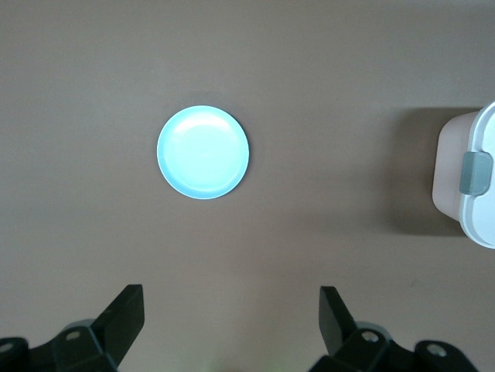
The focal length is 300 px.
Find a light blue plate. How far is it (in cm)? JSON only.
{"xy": [202, 149], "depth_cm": 60.6}
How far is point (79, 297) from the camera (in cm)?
68.5
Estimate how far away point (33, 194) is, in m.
0.65
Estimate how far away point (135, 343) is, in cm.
69.8
